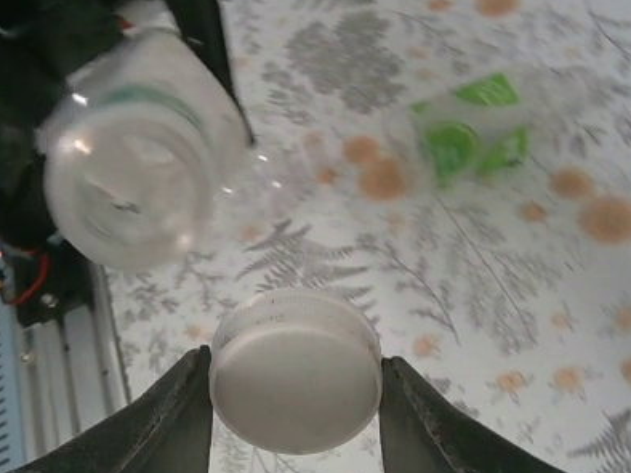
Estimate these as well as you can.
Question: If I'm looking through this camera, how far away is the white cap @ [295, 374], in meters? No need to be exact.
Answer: Approximately 0.13 meters.

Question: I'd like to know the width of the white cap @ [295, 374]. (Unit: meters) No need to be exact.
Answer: Maybe 0.04 meters.

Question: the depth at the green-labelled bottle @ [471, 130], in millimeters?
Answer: 454 millimeters, roughly.

